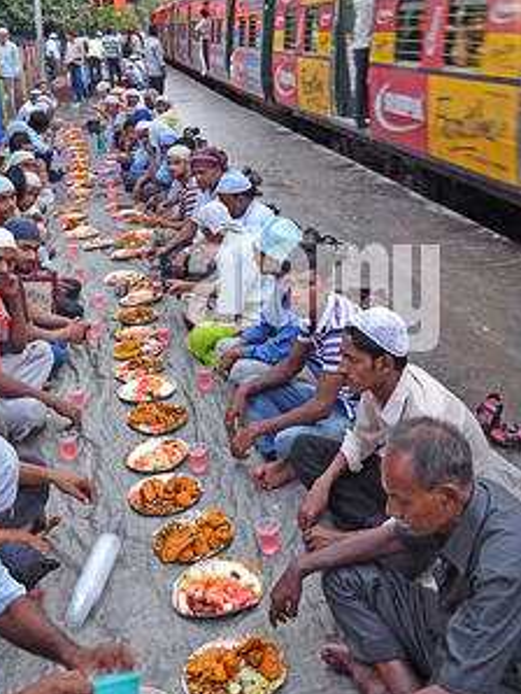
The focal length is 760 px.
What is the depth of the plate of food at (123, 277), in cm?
674.8
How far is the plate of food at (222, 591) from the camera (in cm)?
302.1
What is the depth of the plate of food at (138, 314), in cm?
589.1
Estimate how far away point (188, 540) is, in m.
3.31
